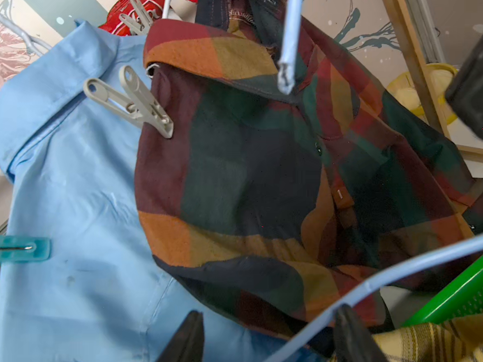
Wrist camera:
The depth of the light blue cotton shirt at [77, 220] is 0.19 metres.
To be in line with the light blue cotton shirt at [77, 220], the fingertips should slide 0.13 metres left.
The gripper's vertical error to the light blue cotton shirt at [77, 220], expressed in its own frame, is 0.03 metres down.
